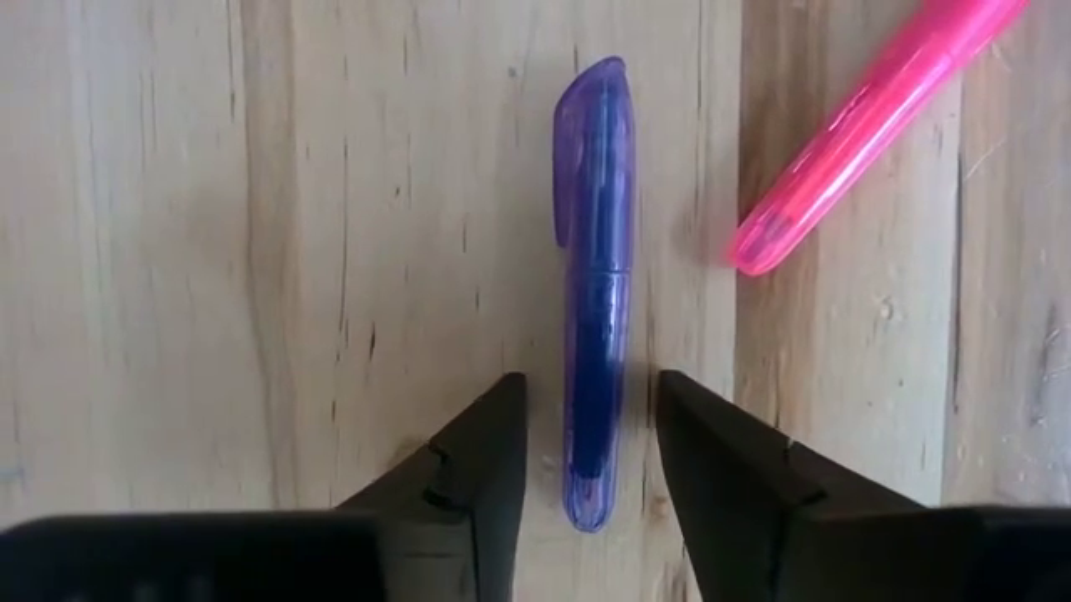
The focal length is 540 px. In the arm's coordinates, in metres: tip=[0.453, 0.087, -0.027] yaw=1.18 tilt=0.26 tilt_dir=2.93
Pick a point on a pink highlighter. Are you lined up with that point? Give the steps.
Pink highlighter: at (954, 25)
Going straight down, the gripper lands at: (597, 393)
Offset right in the image ≈ 0.050 m
Offset up in the image ≈ 0.062 m
Image right, in the arm's axes = (cos(yaw), sin(yaw)) = (cos(1.18), sin(1.18)) = (0.381, 0.925)
Image up, in the arm's axes = (-sin(yaw), cos(yaw)) = (-0.925, 0.381)
Move = offset right · image right + offset up · image up = 0.050 · (0.381, 0.925) + 0.062 · (-0.925, 0.381) = (-0.038, 0.070) m
New position = tip + move = (0.453, 0.087) + (-0.038, 0.070) = (0.415, 0.157) m
Length of the move = √((-0.038)² + 0.070²) = 0.080 m
Lined up (within 0.02 m)? 0.080 ≥ 0.02, so no
